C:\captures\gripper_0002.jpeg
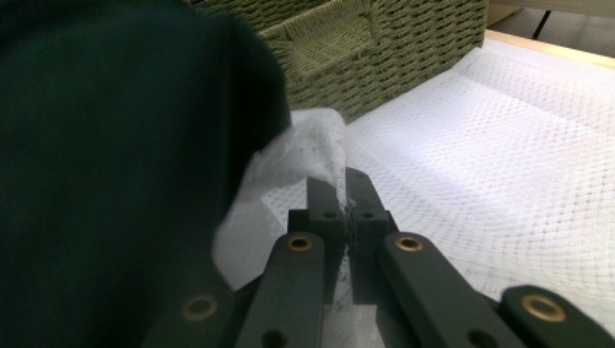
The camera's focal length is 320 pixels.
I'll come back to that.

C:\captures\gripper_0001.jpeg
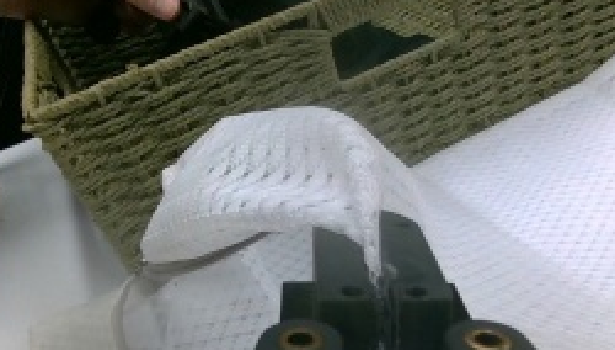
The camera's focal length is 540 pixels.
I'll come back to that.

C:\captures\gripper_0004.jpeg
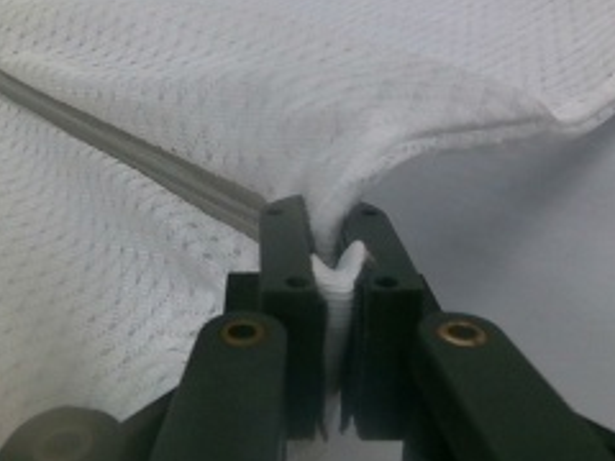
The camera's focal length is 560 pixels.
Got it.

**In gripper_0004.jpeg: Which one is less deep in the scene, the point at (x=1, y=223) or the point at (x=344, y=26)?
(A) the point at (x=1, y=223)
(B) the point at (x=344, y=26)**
(A) the point at (x=1, y=223)

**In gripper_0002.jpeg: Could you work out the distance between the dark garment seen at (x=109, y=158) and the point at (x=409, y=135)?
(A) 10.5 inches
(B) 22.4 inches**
(A) 10.5 inches

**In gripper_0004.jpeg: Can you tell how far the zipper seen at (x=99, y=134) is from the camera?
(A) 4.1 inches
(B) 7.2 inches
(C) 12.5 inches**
(B) 7.2 inches

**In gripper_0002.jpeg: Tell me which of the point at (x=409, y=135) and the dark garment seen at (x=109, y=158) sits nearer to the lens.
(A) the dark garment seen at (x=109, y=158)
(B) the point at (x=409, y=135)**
(A) the dark garment seen at (x=109, y=158)

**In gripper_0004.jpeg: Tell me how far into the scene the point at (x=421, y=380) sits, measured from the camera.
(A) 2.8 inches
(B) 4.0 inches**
(A) 2.8 inches

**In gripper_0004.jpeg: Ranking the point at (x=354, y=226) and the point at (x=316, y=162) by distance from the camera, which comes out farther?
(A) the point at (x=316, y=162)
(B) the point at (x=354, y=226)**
(A) the point at (x=316, y=162)

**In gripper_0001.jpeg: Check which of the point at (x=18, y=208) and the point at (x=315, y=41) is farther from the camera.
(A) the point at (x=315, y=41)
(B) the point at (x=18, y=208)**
(B) the point at (x=18, y=208)

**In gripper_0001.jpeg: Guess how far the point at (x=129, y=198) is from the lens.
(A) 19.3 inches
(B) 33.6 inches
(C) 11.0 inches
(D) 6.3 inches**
(C) 11.0 inches

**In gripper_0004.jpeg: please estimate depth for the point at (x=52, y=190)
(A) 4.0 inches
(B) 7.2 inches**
(B) 7.2 inches

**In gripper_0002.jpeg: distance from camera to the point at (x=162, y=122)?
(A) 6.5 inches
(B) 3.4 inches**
(B) 3.4 inches

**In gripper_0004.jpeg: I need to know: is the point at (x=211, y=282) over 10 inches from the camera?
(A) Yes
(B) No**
(B) No

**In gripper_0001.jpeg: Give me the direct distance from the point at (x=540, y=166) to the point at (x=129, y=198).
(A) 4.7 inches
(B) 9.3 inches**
(B) 9.3 inches

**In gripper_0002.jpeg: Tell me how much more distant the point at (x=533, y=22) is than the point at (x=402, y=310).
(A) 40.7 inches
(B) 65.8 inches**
(B) 65.8 inches

